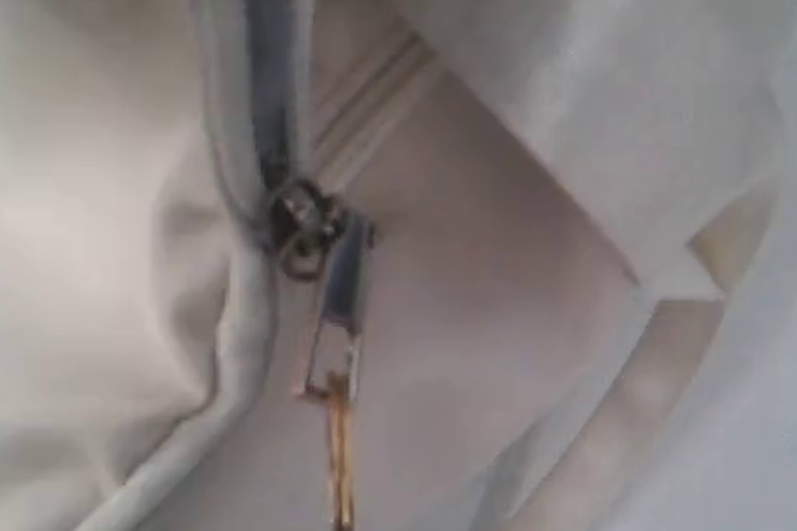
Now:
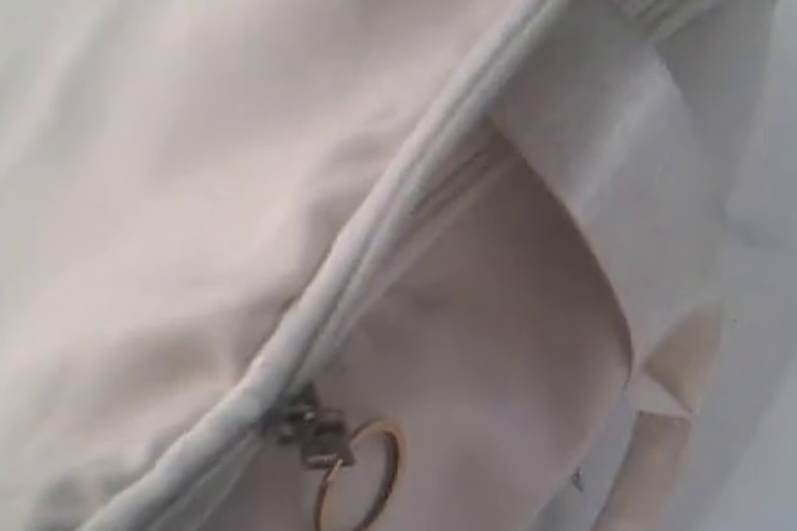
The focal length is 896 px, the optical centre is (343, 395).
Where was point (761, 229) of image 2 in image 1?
out of view
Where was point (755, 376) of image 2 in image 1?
out of view
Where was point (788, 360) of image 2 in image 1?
out of view
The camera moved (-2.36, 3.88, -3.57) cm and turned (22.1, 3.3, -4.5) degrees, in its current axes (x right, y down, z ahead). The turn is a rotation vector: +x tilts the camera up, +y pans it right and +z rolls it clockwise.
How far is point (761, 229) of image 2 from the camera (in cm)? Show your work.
Match in image 1: out of view, so can't triangulate
Estimated depth ≈ 32.5 cm
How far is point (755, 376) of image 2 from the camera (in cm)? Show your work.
Match in image 1: out of view, so can't triangulate
Estimated depth ≈ 31.0 cm
